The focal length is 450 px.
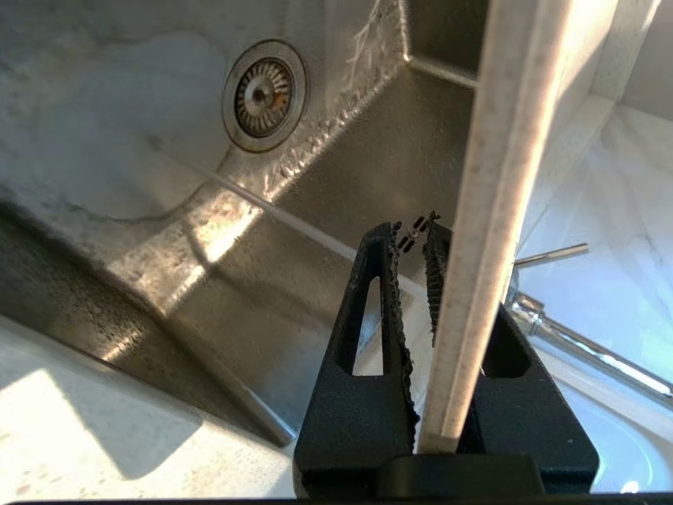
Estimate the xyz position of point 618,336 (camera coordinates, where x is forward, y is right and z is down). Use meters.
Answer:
(0.497, 0.326, 0.097)

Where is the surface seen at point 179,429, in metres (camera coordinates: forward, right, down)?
(0.235, -0.079, 0.090)

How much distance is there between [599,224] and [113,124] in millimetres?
564

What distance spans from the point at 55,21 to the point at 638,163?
0.686 meters

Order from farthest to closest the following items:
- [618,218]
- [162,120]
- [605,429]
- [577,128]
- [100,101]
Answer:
[577,128]
[618,218]
[605,429]
[162,120]
[100,101]

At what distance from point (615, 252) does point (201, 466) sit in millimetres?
531

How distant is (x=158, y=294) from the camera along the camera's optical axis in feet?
1.540

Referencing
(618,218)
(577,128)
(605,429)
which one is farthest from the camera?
(577,128)

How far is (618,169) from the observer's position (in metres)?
0.613

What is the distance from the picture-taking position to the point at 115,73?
0.348m

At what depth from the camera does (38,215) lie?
347 mm

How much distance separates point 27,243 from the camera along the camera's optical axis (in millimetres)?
336

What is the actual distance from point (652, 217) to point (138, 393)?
0.630m

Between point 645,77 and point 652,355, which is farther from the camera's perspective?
point 645,77

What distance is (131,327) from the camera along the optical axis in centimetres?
45.4

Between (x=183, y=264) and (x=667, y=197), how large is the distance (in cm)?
61.9

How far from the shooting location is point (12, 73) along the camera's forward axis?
29.8 centimetres

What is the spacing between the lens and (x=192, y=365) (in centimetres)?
45.3

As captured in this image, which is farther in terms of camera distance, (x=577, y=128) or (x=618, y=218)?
(x=577, y=128)

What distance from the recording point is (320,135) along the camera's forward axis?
56.5 cm

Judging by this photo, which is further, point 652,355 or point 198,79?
point 652,355

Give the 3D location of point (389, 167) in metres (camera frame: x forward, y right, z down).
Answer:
(0.547, 0.065, -0.103)

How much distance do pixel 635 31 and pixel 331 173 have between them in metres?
0.452
